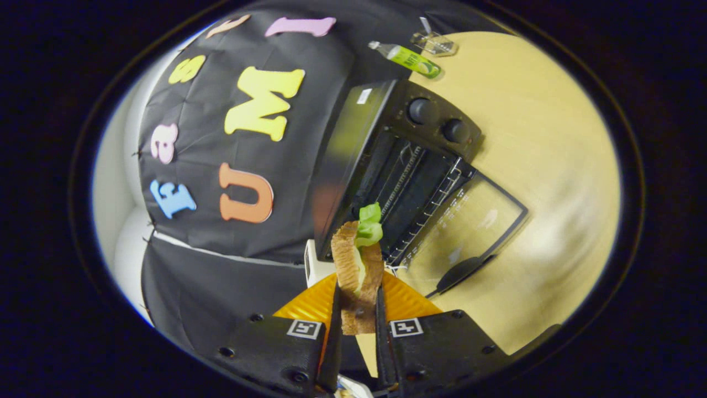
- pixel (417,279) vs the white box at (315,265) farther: The white box at (315,265).
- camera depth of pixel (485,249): 22 cm.
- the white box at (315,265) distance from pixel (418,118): 51 cm.
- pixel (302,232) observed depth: 82 cm.
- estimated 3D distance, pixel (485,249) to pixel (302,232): 77 cm.
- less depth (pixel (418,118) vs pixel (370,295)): Pixel (370,295).
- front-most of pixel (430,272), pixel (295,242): Pixel (430,272).
